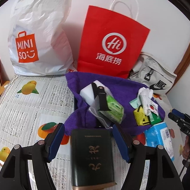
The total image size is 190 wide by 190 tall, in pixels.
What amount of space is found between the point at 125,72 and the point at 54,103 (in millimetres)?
308

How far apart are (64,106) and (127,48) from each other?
29.3cm

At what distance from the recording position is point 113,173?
0.373ft

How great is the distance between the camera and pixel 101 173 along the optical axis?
0.110 meters

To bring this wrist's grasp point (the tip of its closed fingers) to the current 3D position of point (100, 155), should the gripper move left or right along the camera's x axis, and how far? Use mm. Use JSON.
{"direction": "right", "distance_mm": 21}

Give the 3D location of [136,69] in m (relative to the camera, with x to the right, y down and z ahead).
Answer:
(0.198, -0.122, 0.384)

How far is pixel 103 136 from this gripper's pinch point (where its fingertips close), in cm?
5.3

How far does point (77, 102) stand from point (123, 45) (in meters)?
0.252

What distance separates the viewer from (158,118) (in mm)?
258

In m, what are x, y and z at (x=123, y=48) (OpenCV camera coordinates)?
(0.106, -0.169, 0.285)

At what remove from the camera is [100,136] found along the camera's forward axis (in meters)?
0.157

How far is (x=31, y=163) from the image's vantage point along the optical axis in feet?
0.385

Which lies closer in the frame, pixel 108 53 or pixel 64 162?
pixel 64 162

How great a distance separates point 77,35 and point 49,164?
0.454m

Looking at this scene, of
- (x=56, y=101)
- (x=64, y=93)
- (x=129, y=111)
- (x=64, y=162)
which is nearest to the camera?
(x=64, y=162)

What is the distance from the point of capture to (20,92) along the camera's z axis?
0.738 feet

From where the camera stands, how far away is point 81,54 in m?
0.310

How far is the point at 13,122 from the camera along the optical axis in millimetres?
160

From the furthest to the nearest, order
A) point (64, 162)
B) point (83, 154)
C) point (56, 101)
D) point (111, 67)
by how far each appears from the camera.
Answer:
point (111, 67) > point (56, 101) > point (64, 162) > point (83, 154)

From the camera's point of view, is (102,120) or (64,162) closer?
(64,162)

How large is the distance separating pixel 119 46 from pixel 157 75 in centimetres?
24.9

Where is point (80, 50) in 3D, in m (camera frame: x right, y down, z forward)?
(-0.049, -0.164, 0.297)

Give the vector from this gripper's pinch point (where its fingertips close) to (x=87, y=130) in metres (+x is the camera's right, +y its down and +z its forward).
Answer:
(-0.004, 0.021, 0.031)

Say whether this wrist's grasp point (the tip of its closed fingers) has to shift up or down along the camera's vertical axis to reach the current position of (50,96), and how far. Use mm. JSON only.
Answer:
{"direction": "up", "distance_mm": 42}

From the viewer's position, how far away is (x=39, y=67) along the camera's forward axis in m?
0.239

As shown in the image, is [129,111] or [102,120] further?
[129,111]

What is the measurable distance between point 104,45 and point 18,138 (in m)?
0.384
